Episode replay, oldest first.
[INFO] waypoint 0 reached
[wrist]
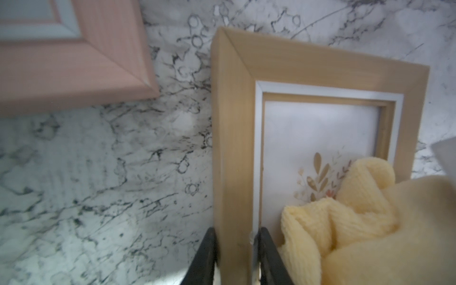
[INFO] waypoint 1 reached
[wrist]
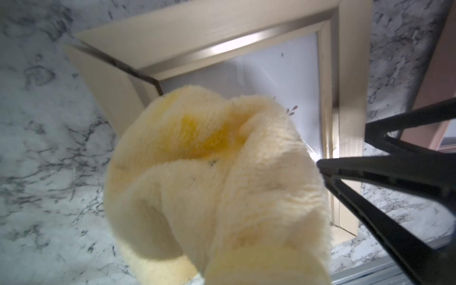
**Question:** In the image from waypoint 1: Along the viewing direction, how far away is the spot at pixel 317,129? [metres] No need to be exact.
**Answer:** 0.13m

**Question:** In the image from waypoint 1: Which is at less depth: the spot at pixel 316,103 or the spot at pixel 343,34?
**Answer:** the spot at pixel 343,34

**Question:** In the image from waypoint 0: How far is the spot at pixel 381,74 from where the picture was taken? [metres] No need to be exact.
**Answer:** 0.09m

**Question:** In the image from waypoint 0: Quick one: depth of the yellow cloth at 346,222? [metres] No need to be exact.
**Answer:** 0.09m

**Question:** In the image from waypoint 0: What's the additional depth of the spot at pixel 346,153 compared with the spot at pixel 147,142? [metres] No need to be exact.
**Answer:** 0.03m

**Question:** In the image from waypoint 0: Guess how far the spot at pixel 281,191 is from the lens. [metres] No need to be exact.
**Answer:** 0.10m

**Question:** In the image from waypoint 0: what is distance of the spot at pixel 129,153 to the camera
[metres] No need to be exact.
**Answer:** 0.07m

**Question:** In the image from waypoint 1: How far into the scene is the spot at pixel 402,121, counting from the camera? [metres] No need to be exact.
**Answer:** 0.10m

